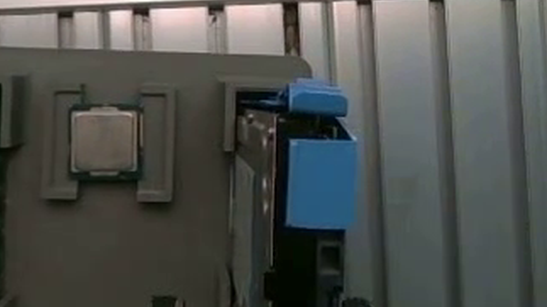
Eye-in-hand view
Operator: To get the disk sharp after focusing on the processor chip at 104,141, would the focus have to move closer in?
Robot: yes
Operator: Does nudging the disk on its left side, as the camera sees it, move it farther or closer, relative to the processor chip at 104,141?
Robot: farther
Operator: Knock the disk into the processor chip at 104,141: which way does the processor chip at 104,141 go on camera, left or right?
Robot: left
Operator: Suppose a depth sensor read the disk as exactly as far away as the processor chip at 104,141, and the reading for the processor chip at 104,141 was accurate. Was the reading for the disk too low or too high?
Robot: too high
